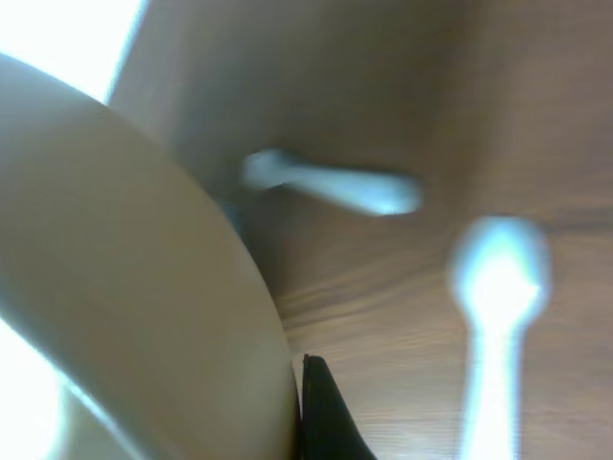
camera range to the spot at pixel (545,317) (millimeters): 197
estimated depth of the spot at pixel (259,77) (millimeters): 329
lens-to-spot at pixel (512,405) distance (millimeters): 212
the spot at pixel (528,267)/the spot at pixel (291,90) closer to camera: spot at pixel (528,267)
